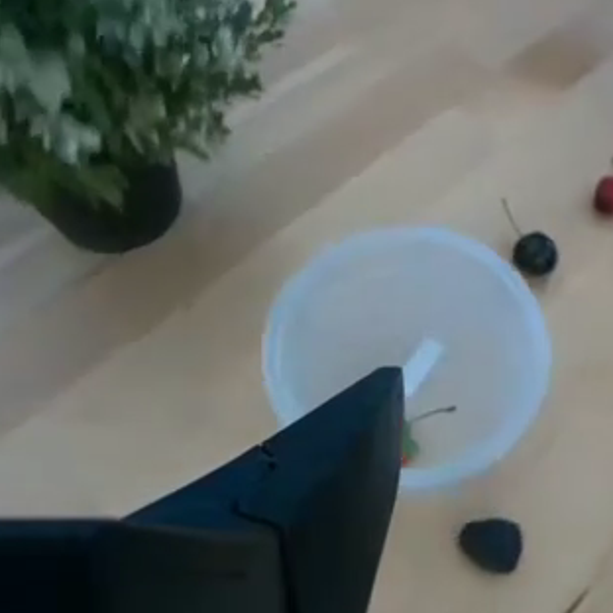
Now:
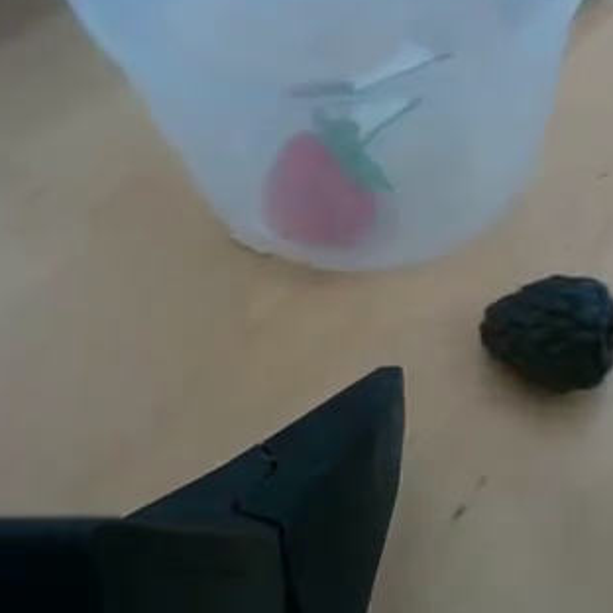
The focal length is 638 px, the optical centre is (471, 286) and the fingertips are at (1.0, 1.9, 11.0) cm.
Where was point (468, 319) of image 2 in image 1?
[453, 531]
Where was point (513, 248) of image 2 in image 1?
[488, 494]
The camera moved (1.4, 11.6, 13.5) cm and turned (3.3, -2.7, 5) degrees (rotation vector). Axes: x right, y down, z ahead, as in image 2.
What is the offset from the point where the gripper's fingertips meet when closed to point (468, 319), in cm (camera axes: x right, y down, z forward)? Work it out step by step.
In image 1: (453, 531)
Lens distortion: small
Corrected for the turn = (453, 531) rotated by (-3.3, 2.7, -5) degrees = (507, 574)
Parallax in y = 574 − 319 = 255 px
Pixels from centre = 574 − 286 = 288 px
Depth = (focal length × move down − pixels from centre × move ahead) / parallax = (638 × 11.6 − 288 × 13.5) / 255 = (7400.8 − 3888) / 255 = 3512.8 / 255 = 13.8 cm
Right of the camera = (x − centre x) × depth / focal length = (468 − 471) × 13.8 / 638 = -0.1 cm
Down from the camera = (y − centre y) × depth / focal length = (319 − 286) × 13.8 / 638 = 0.7 cm
From the fingertips = (right, down, depth) − fingertips = (-0.1, 0.7, 13.8) − (1.0, 1.9, 11.0) = (-1.1, -1.2, 2.8) cm
Is that point where the fingertips would close? no
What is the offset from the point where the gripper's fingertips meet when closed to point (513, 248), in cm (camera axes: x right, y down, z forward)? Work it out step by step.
In image 1: (488, 494)
Lens distortion: small
Corrected for the turn = (488, 494) rotated by (-3.3, 2.7, -5) degrees = (539, 532)
Parallax in y = 532 − 248 = 284 px
Pixels from centre = 532 − 286 = 246 px
Depth = (focal length × move down − pixels from centre × move ahead) / parallax = (638 × 11.6 − 246 × 13.5) / 284 = (7400.8 − 3321) / 284 = 4079.8 / 284 = 14.4 cm
Right of the camera = (x − centre x) × depth / focal length = (513 − 471) × 14.4 / 638 = 0.9 cm
Down from the camera = (y − centre y) × depth / focal length = (248 − 286) × 14.4 / 638 = -0.9 cm
From the fingertips = (right, down, depth) − fingertips = (0.9, -0.9, 14.4) − (1.0, 1.9, 11.0) = (-0.1, -2.8, 3.4) cm
Is that point where the fingertips would close? no
